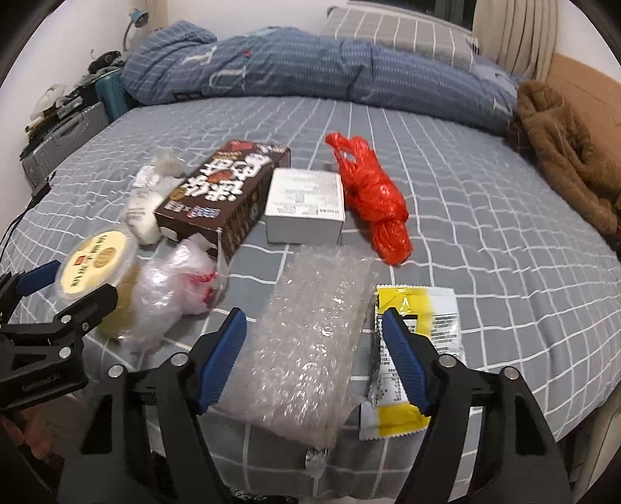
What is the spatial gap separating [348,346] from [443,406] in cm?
9.8

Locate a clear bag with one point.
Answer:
(174, 287)

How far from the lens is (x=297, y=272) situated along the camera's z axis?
188 mm

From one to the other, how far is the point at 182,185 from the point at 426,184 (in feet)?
1.063

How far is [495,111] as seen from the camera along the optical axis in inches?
21.78

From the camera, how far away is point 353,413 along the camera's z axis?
133 mm

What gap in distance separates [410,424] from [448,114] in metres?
0.843

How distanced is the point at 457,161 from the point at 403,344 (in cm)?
45.7

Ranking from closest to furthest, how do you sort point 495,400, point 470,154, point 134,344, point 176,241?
point 495,400 → point 134,344 → point 176,241 → point 470,154

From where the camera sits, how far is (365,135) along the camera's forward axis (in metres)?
0.450

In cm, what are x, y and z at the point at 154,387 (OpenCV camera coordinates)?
(-5.6, 4.7, 5.9)

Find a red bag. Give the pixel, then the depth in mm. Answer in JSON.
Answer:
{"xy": [376, 202], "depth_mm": 212}

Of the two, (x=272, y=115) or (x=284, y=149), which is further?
(x=272, y=115)

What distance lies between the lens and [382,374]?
0.469 feet

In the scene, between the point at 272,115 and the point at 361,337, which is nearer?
the point at 361,337

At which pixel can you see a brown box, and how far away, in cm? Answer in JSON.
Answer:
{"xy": [229, 190], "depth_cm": 21.2}

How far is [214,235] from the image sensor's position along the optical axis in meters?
0.183

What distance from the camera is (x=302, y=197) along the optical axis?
219 millimetres

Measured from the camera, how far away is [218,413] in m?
0.123

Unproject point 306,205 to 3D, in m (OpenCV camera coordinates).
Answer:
(-0.009, -0.043, 0.214)

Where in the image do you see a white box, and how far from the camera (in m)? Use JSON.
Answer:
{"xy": [305, 205], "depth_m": 0.214}
